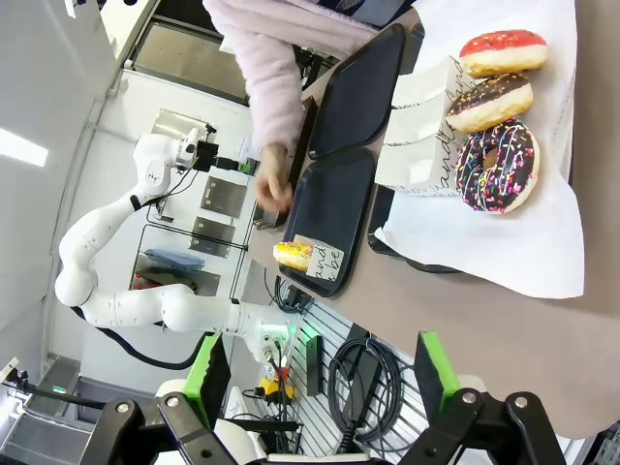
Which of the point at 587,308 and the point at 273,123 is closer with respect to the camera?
the point at 587,308

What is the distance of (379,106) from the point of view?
55.7 centimetres

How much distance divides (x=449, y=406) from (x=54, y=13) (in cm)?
324.7

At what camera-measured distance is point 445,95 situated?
337 millimetres

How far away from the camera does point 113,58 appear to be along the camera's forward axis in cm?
319.9

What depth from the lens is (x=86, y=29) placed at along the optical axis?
7.903ft

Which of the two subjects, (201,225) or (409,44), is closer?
(409,44)

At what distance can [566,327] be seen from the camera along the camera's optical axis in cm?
21.8

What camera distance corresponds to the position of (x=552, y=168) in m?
0.240

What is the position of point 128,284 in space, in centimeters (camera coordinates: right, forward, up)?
(-207.2, 378.7, -47.9)

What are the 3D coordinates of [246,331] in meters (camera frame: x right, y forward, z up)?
(-0.174, 1.023, -0.263)

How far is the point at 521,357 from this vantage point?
25.1 cm

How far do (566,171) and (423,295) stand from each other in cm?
21.5

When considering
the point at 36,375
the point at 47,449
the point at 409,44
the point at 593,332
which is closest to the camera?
the point at 593,332

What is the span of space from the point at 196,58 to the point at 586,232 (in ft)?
14.436

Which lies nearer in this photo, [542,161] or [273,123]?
[542,161]

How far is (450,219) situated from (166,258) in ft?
12.835

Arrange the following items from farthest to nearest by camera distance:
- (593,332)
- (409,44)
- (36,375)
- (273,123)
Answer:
(36,375) → (273,123) → (409,44) → (593,332)

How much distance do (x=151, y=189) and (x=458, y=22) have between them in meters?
0.838

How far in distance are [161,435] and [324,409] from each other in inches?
30.79

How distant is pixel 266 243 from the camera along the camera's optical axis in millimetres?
995

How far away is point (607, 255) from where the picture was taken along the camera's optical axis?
0.195 metres

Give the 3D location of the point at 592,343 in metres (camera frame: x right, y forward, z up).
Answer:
(0.214, 0.192, -0.074)
